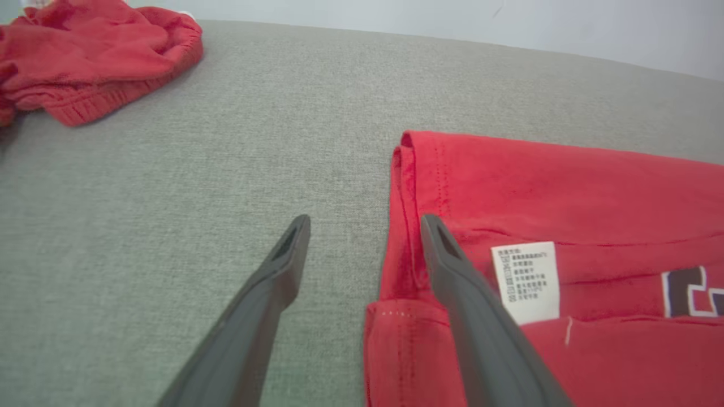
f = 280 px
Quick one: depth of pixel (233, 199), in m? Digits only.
0.141
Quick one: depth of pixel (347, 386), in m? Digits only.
0.104
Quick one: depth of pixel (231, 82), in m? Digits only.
0.204
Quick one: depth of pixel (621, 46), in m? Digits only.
0.488
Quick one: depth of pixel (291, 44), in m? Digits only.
0.256
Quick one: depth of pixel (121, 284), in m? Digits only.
0.115
